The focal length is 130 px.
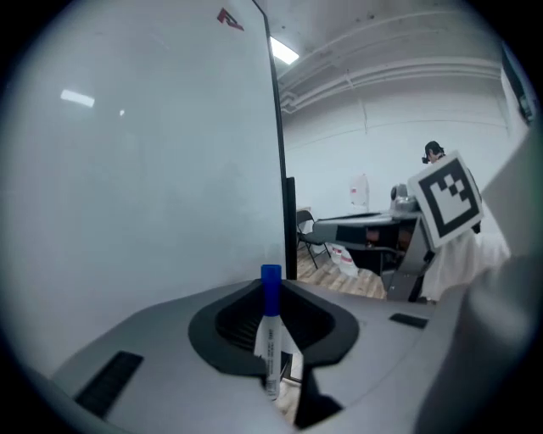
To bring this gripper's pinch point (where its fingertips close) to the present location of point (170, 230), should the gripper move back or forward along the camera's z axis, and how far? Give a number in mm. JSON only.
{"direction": "back", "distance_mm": 37}

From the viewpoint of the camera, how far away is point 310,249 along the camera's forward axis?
239.5cm

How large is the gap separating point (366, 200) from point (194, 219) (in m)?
2.358

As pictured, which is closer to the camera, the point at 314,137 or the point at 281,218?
the point at 281,218

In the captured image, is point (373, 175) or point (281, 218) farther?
point (373, 175)

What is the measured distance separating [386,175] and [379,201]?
0.424 meters

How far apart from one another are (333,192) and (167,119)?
2.615m

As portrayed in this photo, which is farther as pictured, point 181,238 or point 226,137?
point 226,137

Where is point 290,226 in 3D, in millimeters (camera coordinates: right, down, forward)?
(40, 19, 264)

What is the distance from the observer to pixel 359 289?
4.304ft

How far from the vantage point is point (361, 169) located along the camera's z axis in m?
1.845

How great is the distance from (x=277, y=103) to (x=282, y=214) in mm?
223

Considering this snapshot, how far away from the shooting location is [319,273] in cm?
175.7

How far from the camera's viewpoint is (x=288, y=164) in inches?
121.27

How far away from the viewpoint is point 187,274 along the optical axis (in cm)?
8.5

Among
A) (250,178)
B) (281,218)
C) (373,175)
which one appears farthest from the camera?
(373,175)

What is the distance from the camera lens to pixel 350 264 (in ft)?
5.188

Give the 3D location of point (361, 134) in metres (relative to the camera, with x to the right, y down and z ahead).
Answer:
(1.571, -1.444, 1.719)

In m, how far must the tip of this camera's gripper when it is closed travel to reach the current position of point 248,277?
0.058

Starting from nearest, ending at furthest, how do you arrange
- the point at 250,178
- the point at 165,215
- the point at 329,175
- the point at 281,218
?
the point at 165,215 < the point at 250,178 < the point at 281,218 < the point at 329,175

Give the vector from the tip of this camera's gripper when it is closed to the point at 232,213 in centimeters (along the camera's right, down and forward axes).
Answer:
(-4.6, -5.8, 1.3)

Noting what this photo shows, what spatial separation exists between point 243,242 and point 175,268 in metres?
0.076

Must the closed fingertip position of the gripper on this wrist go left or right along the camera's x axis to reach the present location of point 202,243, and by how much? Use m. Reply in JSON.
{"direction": "left", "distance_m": 0.063}

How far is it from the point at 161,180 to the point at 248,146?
0.107 meters

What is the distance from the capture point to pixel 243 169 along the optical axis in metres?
0.135

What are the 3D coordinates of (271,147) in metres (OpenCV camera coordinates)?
(0.000, -0.114, 0.192)

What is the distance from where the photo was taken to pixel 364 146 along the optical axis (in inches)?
68.37
